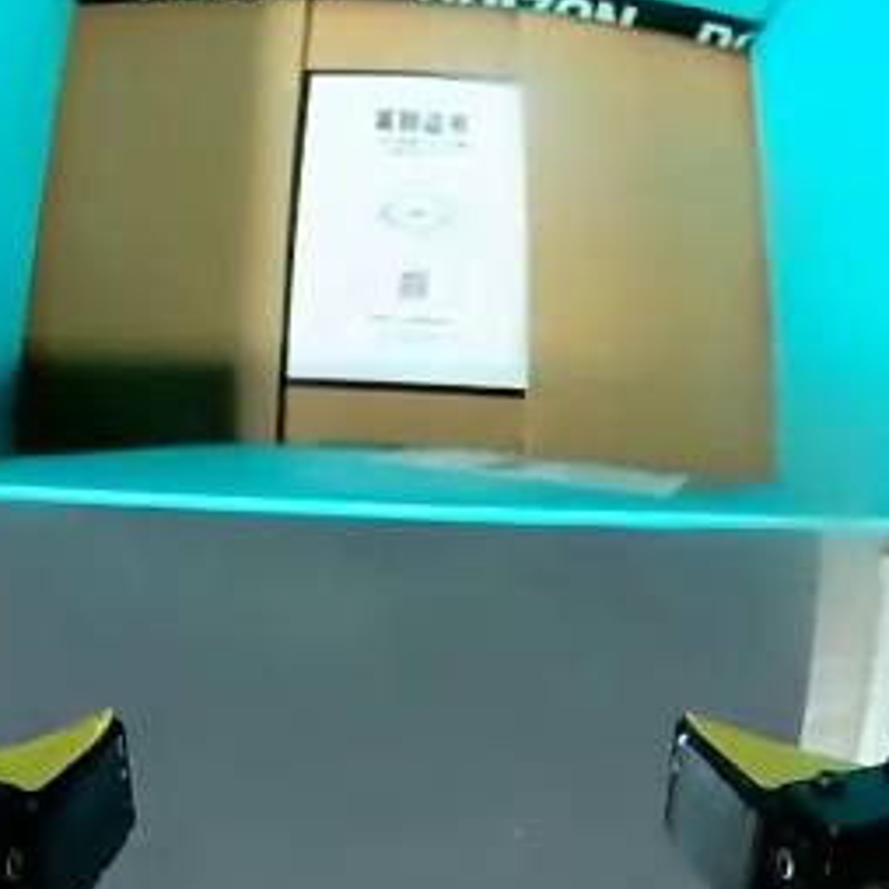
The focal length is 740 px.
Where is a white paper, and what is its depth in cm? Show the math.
Pixel: (414, 159)
Endpoints: (295, 231), (523, 231)
Apparent span = 523 − 295 = 228 px
Actual span ≈ 11.1 cm
Distance from the camera = focal length × actual span / apparent span = 740 × 11.1 / 228 = 36.0 cm
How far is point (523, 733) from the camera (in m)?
0.351
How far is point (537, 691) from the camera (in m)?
0.351
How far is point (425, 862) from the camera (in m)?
0.351
